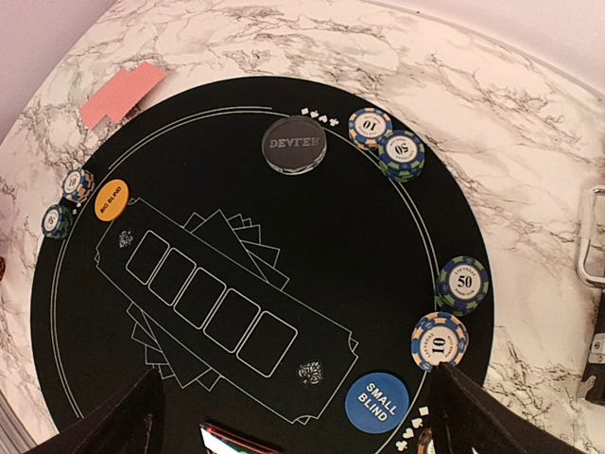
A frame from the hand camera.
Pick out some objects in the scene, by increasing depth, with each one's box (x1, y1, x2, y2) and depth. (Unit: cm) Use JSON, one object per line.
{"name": "poker chip", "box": [411, 312, 469, 372], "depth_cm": 20.4}
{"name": "poker chip", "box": [345, 372, 410, 434], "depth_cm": 21.4}
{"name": "poker chip", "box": [435, 256, 490, 316], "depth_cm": 21.9}
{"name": "black round poker mat", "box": [31, 77, 490, 454], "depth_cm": 26.0}
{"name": "poker chip", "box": [378, 131, 425, 183], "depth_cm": 26.1}
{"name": "poker chip", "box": [348, 108, 392, 150], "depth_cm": 28.0}
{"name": "poker chip", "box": [262, 115, 327, 175], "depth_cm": 29.3}
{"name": "poker chip", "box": [42, 204, 73, 239], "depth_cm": 30.4}
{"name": "poker chip", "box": [62, 168, 95, 202], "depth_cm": 31.4}
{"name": "yellow big blind button", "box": [95, 180, 130, 221], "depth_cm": 31.7}

